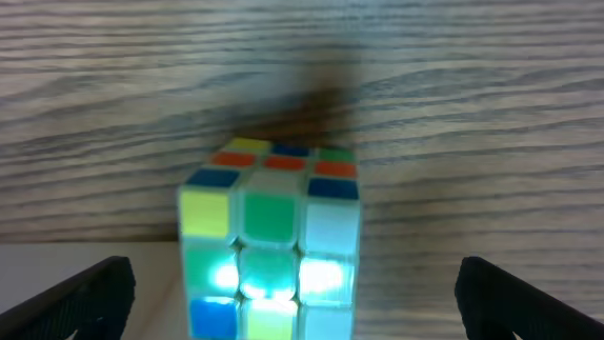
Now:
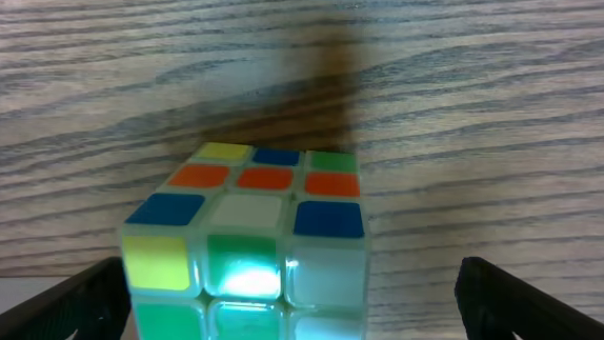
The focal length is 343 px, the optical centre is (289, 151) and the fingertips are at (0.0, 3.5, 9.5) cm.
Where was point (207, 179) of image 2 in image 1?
[240, 161]
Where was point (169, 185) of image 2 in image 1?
[211, 164]
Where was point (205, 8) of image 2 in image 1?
[241, 31]
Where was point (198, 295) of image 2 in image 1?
[234, 240]
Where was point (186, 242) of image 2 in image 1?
[228, 200]
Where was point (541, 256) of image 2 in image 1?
[507, 246]
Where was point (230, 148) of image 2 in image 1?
[255, 142]
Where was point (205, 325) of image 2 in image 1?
[237, 265]
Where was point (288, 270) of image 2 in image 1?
[302, 222]
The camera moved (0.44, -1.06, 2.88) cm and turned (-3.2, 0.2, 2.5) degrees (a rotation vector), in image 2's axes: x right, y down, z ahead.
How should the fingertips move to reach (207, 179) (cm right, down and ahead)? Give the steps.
In image 1: (240, 161)
Lens distortion: small
Without the rotation = (240, 161) rotated by (3.2, -0.2, -2.5) degrees = (239, 144)
Disparity in y = 144 - 179 = -35 px
Pixels from centre = 144 - 151 = -7 px
Depth = (focal length · move down - pixels from centre · move ahead) / disparity = (343 · (-1.06) - (-7) · 2.88) / (-35) = (-363.58 - (-20.16)) / (-35) = -343.42 / (-35) = 9.8 cm
Right of the camera = (x - centre x) · depth / focal length = (207 - 289) · 9.8 / 343 = -2.3 cm
Down from the camera = (y - centre y) · depth / focal length = (179 - 151) · 9.8 / 343 = 0.8 cm
Offset = (right, down, depth) - fingertips = (-2.3, 0.8, 9.8) - (0.0, 3.5, 9.5) = (-2.3, -2.7, 0.3) cm
Would the fingertips close on that exact spot? no
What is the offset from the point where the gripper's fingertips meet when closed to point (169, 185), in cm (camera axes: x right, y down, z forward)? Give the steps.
In image 1: (211, 164)
Lens distortion: small
Without the rotation = (211, 164) rotated by (3.2, -0.2, -2.5) degrees = (210, 148)
Disparity in x = 210 - 169 = 41 px
Pixels from centre = 210 - 289 = -79 px
Depth = (focal length · move right - pixels from centre · move ahead) / disparity = (343 · 0.44 - (-79) · 2.88) / 41 = (150.92 - (-227.52)) / 41 = 378.44 / 41 = 9.2 cm
Right of the camera = (x - centre x) · depth / focal length = (169 - 289) · 9.2 / 343 = -3.2 cm
Down from the camera = (y - centre y) · depth / focal length = (185 - 151) · 9.2 / 343 = 0.9 cm
Offset = (right, down, depth) - fingertips = (-3.2, 0.9, 9.2) - (0.0, 3.5, 9.5) = (-3.2, -2.6, -0.3) cm
Would the fingertips close on that exact spot? no
